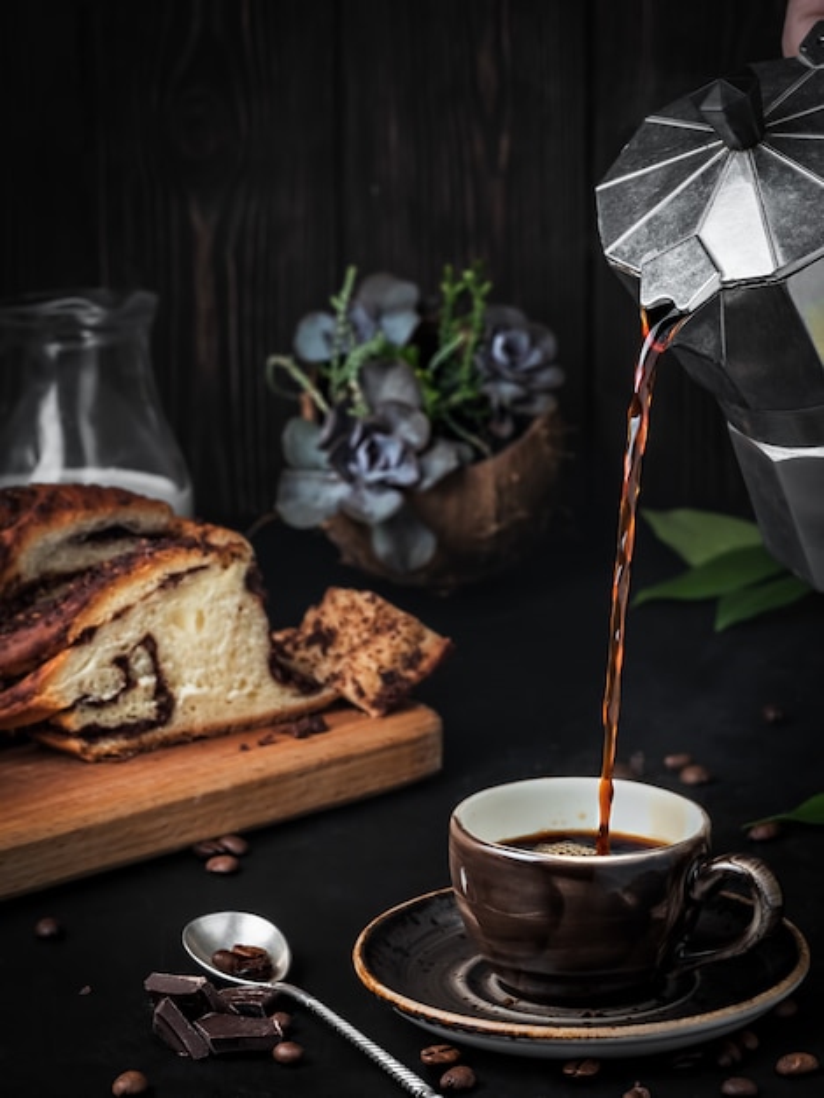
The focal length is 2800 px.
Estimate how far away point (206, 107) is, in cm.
160.9
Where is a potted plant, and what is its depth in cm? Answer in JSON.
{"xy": [421, 427], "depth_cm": 139.4}
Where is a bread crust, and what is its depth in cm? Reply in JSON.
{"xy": [362, 649], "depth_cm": 118.8}
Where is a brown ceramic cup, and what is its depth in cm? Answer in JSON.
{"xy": [596, 893], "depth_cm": 87.4}
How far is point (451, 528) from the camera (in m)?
1.430
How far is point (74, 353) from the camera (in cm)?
135.9
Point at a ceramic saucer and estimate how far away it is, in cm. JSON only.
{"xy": [518, 1026], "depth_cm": 85.3}
